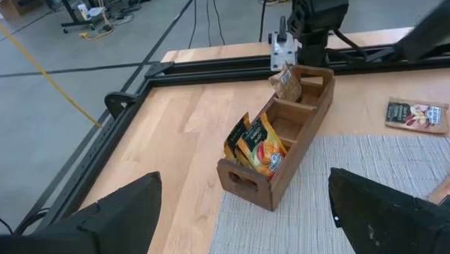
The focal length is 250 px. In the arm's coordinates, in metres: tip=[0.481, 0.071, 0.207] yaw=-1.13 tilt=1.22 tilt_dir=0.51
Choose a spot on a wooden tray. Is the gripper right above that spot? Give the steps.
Wooden tray: at (279, 166)
Spot straight below the gripper: below the image
Error right in the image ≈ 0.034 m
Error up in the image ≈ 0.133 m
Image right, in the arm's axes = (cos(yaw), sin(yaw)) = (cos(-1.13), sin(-1.13)) = (0.427, -0.904)
Image up, in the arm's axes = (-sin(yaw), cos(yaw)) = (0.904, 0.427)
Move = error right × image right + error up × image up = 0.034 × (0.427, -0.904) + 0.133 × (0.904, 0.427) = (0.135, 0.026) m
Target = tip + move = (0.481, 0.071) + (0.135, 0.026) = (0.616, 0.097) m
Distance to move = √(0.135² + 0.026²) = 0.137 m
Lined up (within 0.02 m)? 0.137 ≥ 0.02, so no
